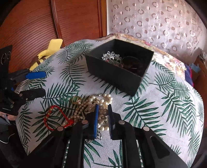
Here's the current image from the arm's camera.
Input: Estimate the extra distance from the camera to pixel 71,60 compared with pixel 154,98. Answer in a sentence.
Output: It's 0.103 m deeper.
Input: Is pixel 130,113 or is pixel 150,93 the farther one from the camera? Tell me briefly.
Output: Pixel 150,93.
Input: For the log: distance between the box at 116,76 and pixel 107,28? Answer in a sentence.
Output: It's about 2.379 m.
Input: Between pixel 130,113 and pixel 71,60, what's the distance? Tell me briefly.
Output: 0.245 m
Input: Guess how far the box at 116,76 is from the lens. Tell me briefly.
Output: Roughly 0.145 m from the viewpoint.
